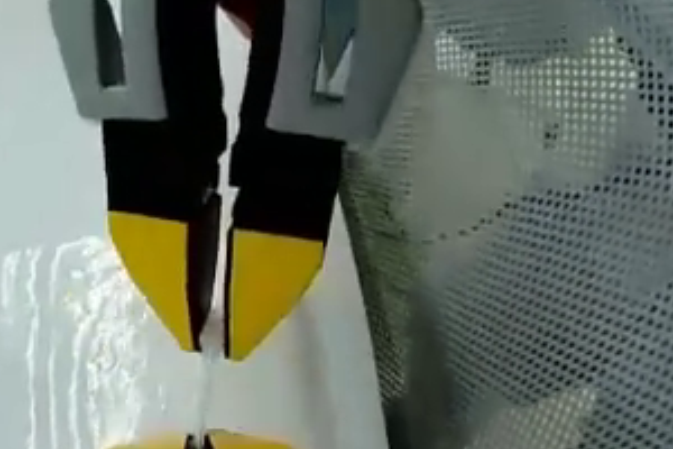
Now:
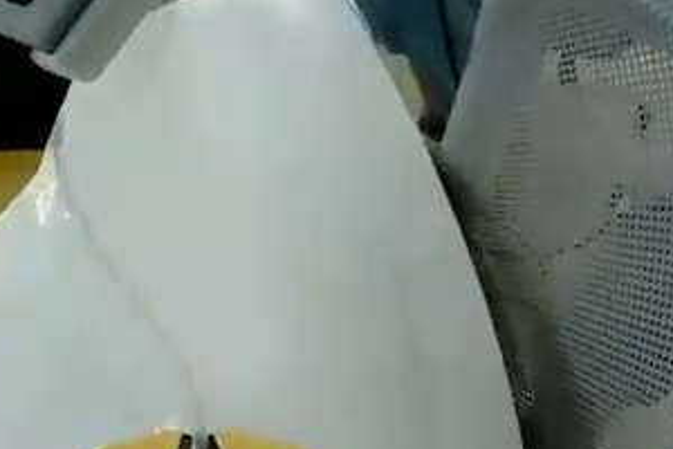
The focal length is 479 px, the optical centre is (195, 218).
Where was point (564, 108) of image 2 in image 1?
[471, 88]
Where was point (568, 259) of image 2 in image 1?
[453, 245]
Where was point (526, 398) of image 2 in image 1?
[394, 385]
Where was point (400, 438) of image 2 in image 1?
[248, 410]
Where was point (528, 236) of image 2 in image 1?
[412, 216]
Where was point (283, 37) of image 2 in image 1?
out of view
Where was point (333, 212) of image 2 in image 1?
hidden
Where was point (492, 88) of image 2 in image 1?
hidden
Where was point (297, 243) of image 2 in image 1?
hidden
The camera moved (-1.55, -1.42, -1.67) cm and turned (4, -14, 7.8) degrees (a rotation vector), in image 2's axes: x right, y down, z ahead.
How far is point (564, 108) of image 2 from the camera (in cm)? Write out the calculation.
Match in image 1: (471, 88)
Lens distortion: too large to triangulate
Estimated depth ≈ 16.5 cm
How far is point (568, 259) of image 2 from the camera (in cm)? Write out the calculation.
Match in image 1: (453, 245)
Lens distortion: too large to triangulate
Estimated depth ≈ 16.7 cm
